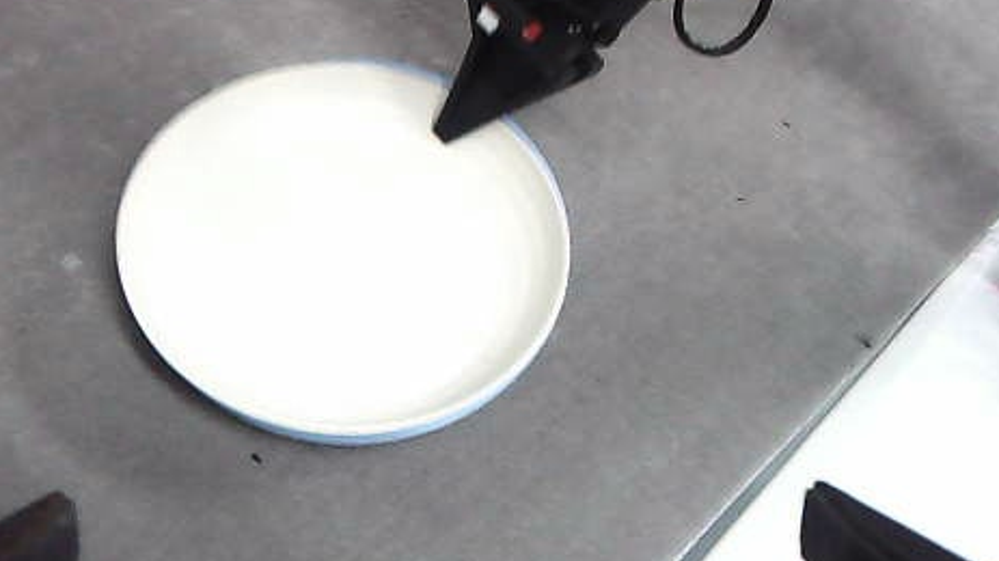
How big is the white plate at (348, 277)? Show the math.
Actual span ≈ 21.9 cm
Edges: (117, 253), (568, 253)
Span in the image = 568 - 117 = 451 px
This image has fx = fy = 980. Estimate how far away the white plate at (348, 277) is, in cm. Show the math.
Depth = focal length · actual span / span in the image = 980 · 21.9 / 451 = 47.6 cm
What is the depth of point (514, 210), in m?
0.516
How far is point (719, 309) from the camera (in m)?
0.514
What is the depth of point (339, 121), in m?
0.528
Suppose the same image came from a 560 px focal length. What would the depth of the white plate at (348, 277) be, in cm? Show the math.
Depth = focal length · actual span / span in the image = 560 · 21.9 / 451 = 27.2 cm
